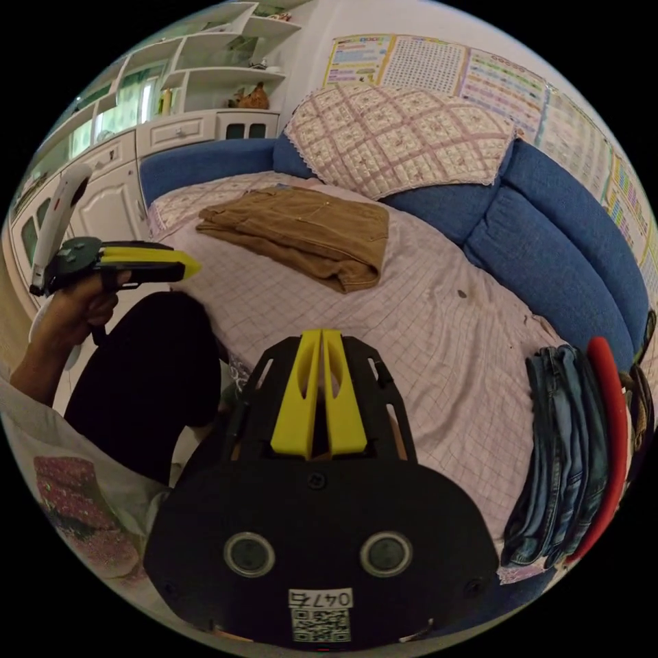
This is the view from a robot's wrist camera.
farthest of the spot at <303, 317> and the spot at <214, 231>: The spot at <214, 231>
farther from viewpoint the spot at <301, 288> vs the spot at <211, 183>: The spot at <211, 183>
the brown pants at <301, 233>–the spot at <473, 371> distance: 0.70 m
